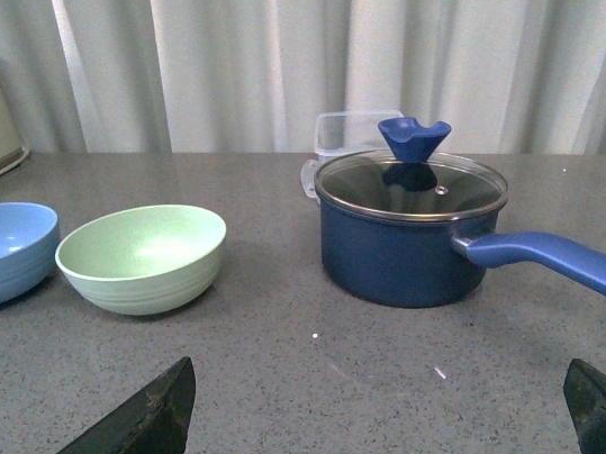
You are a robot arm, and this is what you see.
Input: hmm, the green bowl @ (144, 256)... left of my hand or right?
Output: left
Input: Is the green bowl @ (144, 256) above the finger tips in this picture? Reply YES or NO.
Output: YES
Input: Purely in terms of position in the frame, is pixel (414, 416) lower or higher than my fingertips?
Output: lower
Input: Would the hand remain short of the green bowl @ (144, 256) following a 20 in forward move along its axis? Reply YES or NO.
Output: NO
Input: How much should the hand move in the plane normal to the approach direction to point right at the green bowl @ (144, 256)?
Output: left: 7.6 in; down: 5.4 in
